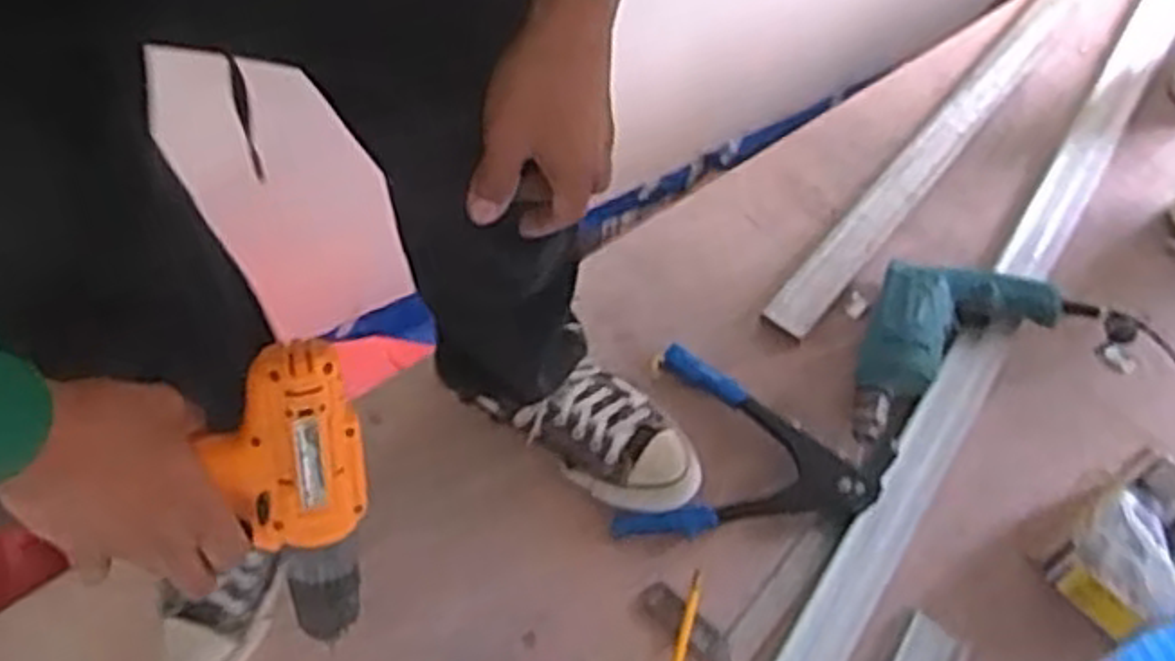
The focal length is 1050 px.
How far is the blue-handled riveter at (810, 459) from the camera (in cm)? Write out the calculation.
Edges: (619, 513), (861, 513)
Physical size ≈ 23.9 cm
Apparent size = 861 − 619 = 242 px
Distance = focal length × physical size ÷ apparent size = 1050 × 23.9 ÷ 242 = 103.7 cm
